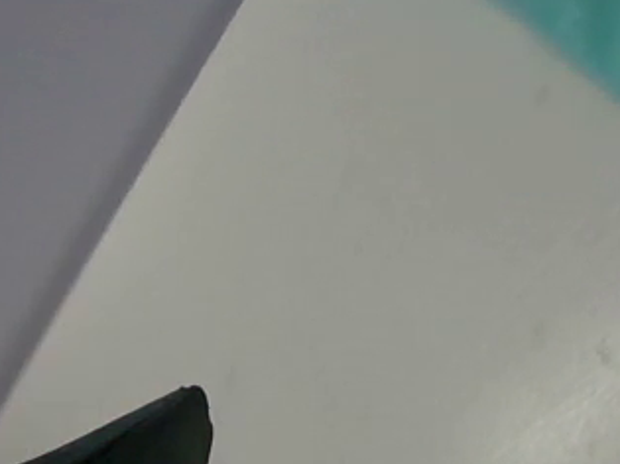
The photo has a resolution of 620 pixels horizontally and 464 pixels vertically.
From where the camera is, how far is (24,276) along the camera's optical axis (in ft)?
2.218

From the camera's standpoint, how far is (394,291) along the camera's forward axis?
458mm

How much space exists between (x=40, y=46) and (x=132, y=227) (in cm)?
18.8

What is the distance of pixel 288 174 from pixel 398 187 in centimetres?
9.2

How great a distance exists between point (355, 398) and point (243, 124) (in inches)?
7.88

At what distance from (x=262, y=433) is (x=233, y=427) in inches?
1.28

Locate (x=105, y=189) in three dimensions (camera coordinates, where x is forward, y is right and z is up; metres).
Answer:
(0.634, -0.153, 0.030)

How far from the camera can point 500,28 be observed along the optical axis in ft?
1.308

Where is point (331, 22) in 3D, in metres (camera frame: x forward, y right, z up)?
(0.485, 0.015, 0.125)

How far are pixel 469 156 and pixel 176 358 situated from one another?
12.25 inches

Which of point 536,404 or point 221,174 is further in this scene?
point 221,174

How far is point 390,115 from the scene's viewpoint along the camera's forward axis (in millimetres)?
454

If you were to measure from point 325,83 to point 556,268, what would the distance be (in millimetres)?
191

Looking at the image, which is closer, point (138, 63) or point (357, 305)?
point (357, 305)

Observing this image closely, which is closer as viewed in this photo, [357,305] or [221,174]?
[357,305]

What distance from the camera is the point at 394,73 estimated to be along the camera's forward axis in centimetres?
45.1

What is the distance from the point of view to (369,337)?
474 mm

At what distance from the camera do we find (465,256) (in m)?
0.420

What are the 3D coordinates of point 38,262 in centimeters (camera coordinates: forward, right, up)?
(66.9, -21.5, -2.7)

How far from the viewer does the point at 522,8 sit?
0.372 meters

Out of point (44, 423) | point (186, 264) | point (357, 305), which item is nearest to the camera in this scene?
point (357, 305)

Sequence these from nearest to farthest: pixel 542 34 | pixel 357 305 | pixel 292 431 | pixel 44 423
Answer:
pixel 542 34, pixel 357 305, pixel 292 431, pixel 44 423

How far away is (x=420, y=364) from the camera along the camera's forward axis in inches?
17.57
